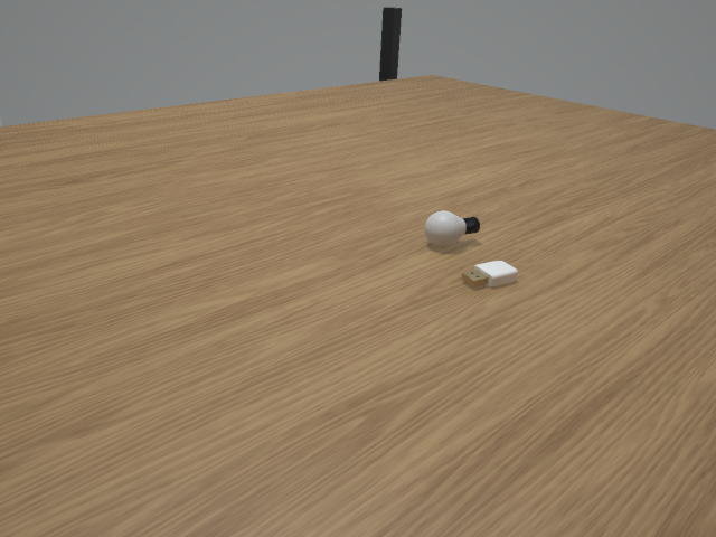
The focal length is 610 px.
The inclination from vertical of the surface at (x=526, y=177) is 90°.
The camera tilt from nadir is 63°.
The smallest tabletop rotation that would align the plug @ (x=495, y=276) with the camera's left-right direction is 28°.
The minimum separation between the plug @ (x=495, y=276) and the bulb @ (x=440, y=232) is 35 mm.
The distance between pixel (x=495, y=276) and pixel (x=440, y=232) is 58 mm.
